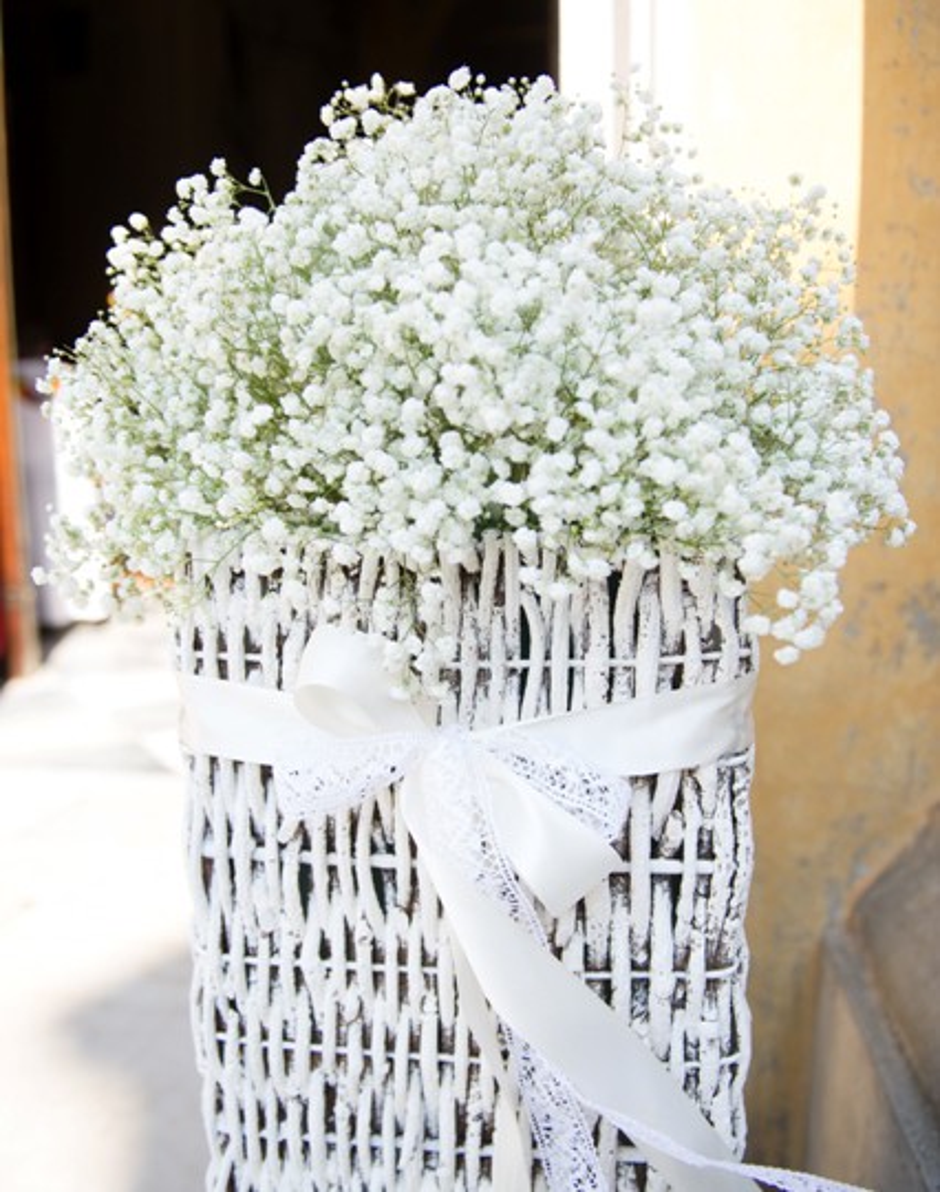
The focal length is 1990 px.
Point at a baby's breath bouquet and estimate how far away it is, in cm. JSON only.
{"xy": [479, 363], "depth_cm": 92.0}
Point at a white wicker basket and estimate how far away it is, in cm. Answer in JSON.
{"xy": [371, 923], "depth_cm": 103.0}
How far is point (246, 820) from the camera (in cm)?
103.7
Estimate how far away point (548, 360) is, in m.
0.922
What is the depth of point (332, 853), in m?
1.030
